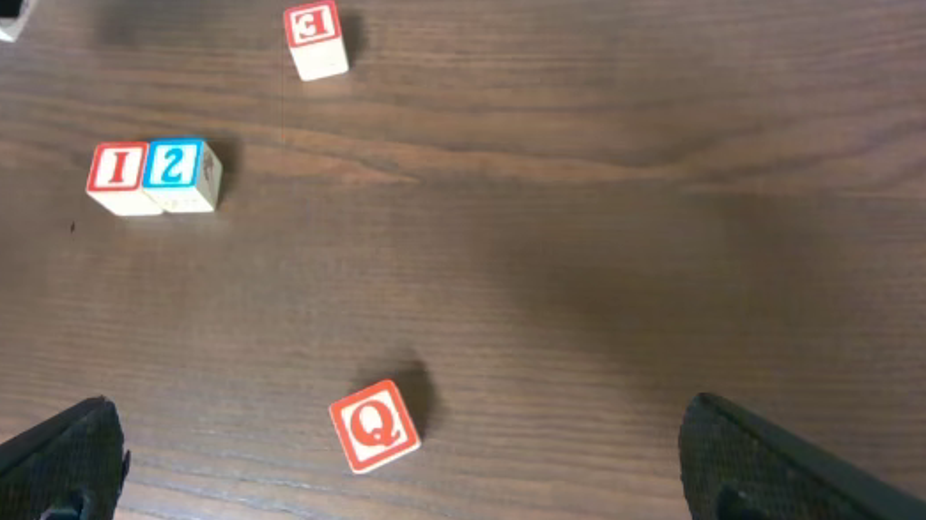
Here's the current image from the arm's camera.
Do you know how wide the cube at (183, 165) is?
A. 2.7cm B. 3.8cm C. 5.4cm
B.
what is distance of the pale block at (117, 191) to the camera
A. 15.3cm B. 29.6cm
B.
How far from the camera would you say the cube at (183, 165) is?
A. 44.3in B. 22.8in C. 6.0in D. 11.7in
D.
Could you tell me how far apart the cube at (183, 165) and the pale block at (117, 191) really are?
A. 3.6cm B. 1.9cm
A.
